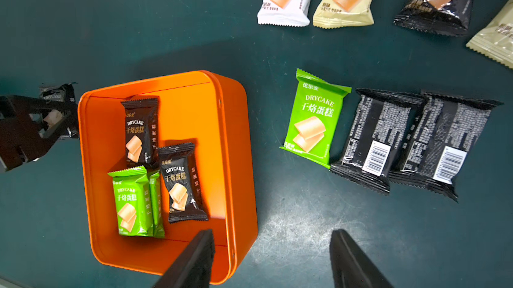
Q1. Moving the green packet at pixel x=316, y=110 horizontally to reach the black cookie packet at pixel x=447, y=128: right or left?
A1. Right

Q2. Left or right: which way does the black cookie packet at pixel x=447, y=128 travel to reach the storage box at pixel x=202, y=99 in this shot?
A2. Left

Q3. With the camera as the reference point, is the black cookie packet at pixel x=447, y=128 closer or farther than the storage box at pixel x=202, y=99?
A3. Closer

Q4. Does forward motion of 0.06 m put the gripper's fingertips on the far side of the point level with the green packet at pixel x=316, y=110? Yes or no?
A4. No

